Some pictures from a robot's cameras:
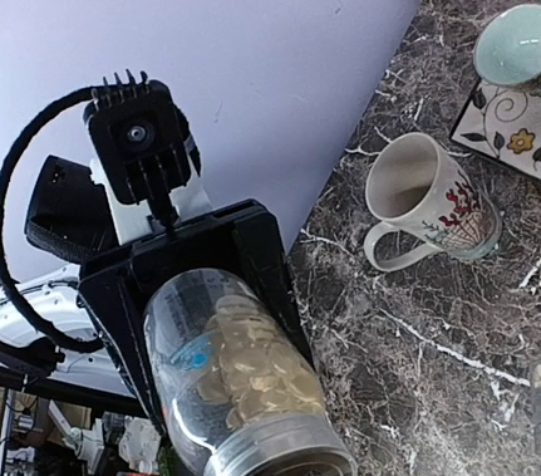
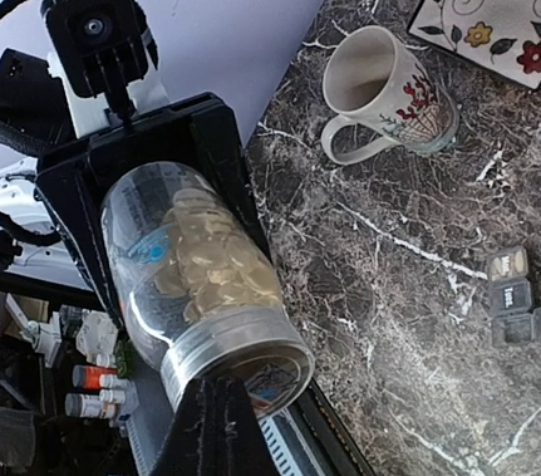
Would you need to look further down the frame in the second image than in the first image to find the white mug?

No.

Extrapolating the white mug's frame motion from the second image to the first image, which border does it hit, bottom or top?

Bottom.

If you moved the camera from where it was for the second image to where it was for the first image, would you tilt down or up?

Up.

